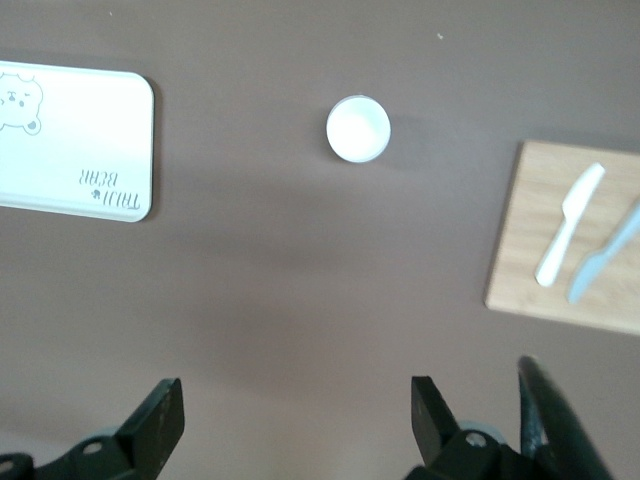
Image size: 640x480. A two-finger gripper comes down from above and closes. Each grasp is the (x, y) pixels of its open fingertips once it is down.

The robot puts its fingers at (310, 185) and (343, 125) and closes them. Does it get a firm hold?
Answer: No

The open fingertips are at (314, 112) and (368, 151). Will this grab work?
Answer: No

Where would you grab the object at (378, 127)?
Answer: [[325, 143], [393, 122]]

